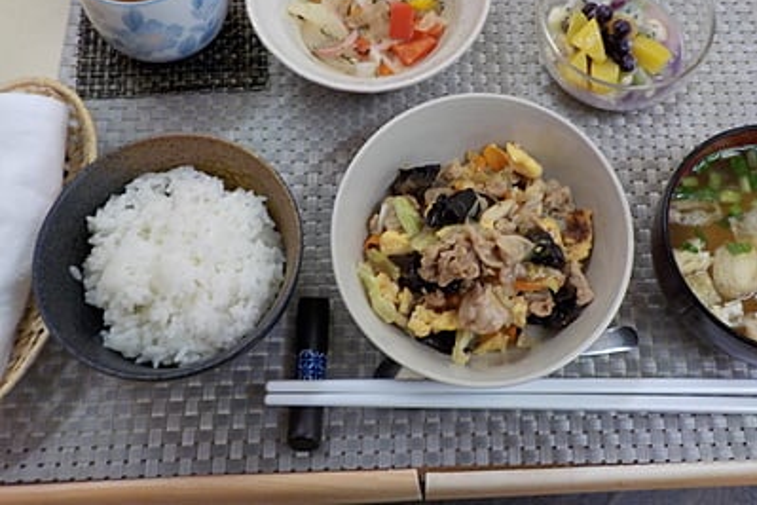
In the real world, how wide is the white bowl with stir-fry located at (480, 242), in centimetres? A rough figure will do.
Just about 14 cm.
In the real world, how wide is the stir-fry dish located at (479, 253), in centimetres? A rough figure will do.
Just about 11 cm.
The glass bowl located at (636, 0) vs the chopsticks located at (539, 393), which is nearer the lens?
The chopsticks is closest.
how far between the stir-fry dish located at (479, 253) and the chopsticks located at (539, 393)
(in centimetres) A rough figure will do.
approx 7 cm
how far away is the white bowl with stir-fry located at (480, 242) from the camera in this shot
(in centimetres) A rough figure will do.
The depth is 54 cm.
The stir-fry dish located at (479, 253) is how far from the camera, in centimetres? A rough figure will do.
The camera is 54 cm from the stir-fry dish located at (479, 253).
